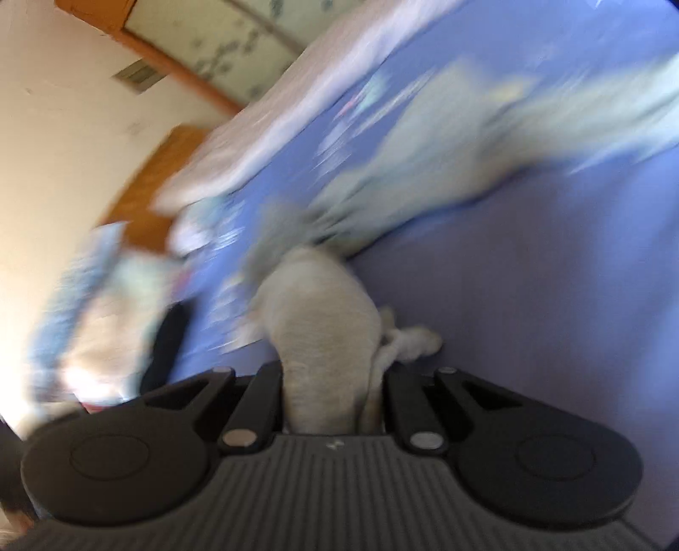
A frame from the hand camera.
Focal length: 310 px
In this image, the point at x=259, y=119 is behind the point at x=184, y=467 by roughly 1151 mm.
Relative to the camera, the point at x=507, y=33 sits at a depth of 291 mm.
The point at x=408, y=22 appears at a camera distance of 527 mm.
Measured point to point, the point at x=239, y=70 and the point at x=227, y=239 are 1758 mm apart.
